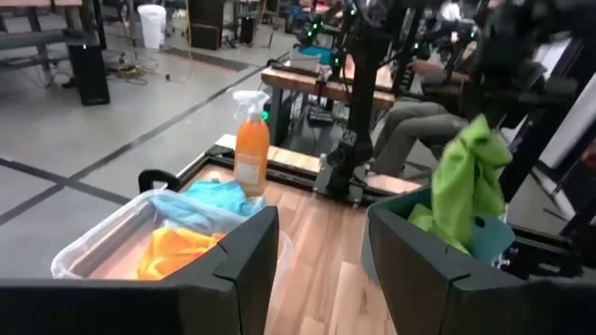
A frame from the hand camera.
Along where the gripper points, the separation between its tips and the lime green towel at x=467, y=189 is 32.4 cm.
Along where the gripper points, the separation between its tips and the orange towel at x=179, y=245 is 26.7 cm.
Looking through the wrist camera, the vertical separation between the gripper's forward line and the orange towel at x=179, y=245 is 19.0 cm down.
To reach the orange towel at x=179, y=245, the hand has to go left.
The left/right displacement of the lime green towel at x=467, y=189 relative to the tool tip is 24.3 cm right.
